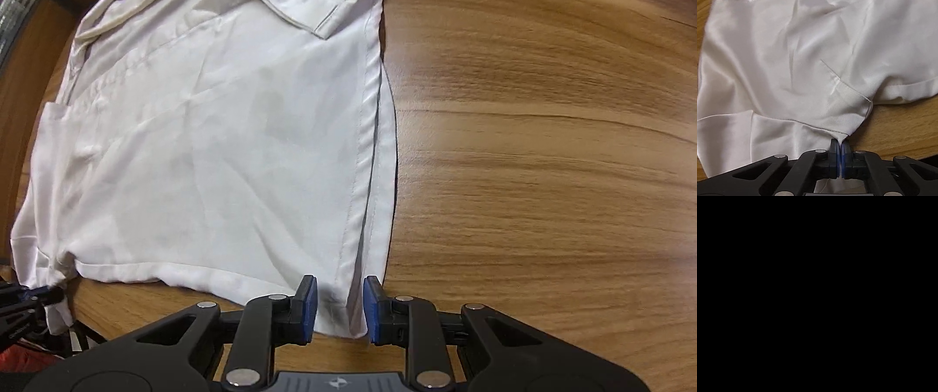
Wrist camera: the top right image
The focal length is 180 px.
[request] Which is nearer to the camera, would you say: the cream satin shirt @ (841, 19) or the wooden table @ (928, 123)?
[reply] The wooden table.
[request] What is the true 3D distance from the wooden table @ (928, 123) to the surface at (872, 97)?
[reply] Approx. 59 mm.
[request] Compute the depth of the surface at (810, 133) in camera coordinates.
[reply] Approx. 155 mm.
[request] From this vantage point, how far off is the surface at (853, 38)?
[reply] Approx. 176 mm.
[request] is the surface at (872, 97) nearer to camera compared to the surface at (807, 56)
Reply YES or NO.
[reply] YES.
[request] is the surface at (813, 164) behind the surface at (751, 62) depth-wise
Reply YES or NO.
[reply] NO.
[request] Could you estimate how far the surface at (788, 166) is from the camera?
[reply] Approx. 91 mm.
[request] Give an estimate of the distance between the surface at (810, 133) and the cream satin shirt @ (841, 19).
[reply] Approx. 122 mm.
